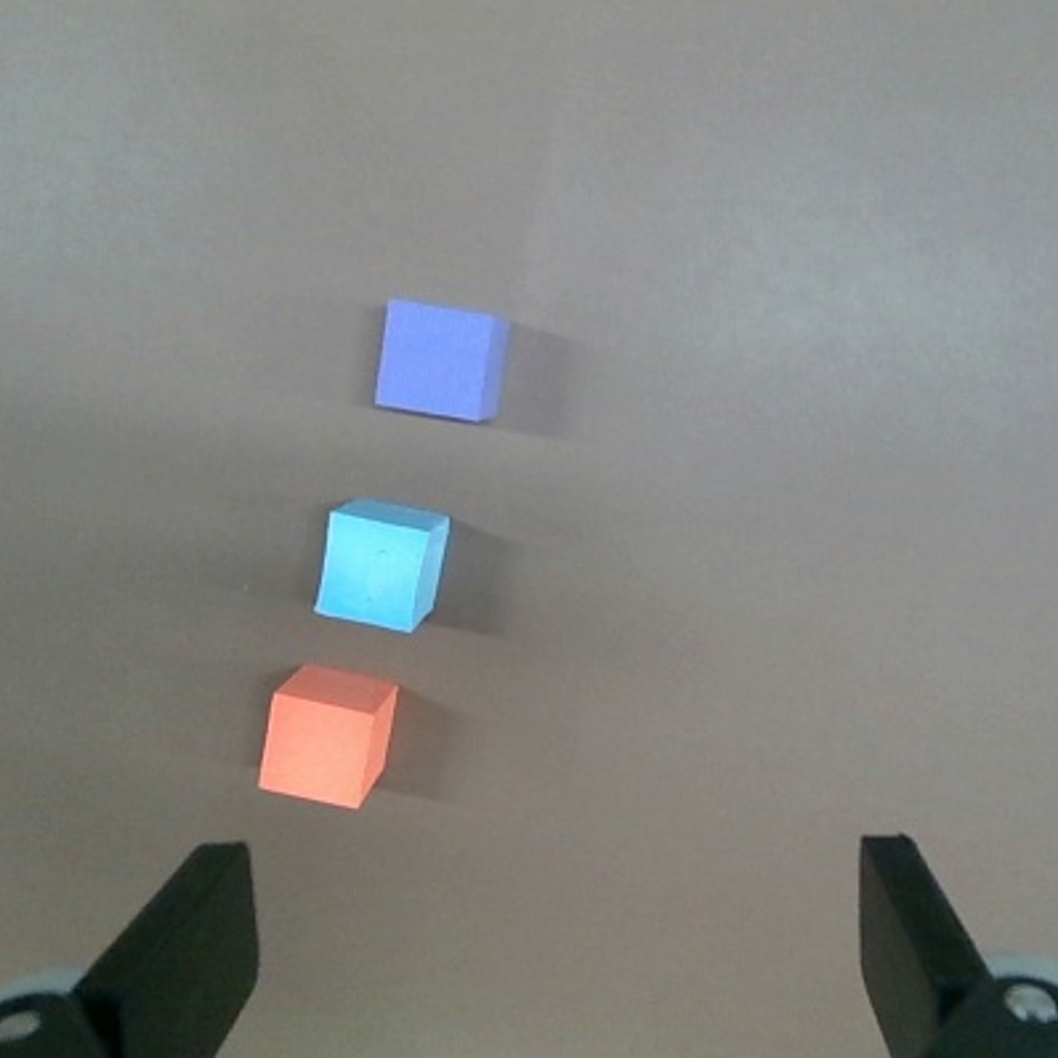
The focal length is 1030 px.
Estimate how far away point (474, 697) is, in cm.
66.2
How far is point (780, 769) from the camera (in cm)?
65.7
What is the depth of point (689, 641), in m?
0.650
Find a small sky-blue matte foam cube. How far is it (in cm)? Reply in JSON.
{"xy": [386, 546], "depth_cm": 58.9}
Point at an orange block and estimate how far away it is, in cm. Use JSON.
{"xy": [328, 737], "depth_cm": 60.9}
